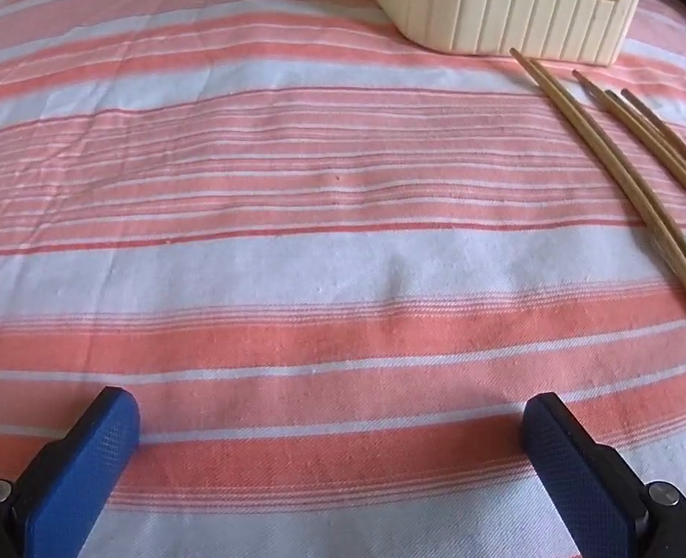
Question: Distance of the striped tablecloth located at <261, 236> from the lens?
Answer: About 14.2cm.

Question: the depth at pixel <458, 299>?
Answer: About 13.4cm.

Question: Camera distance of pixel <443, 228>?
Answer: About 14.9cm.

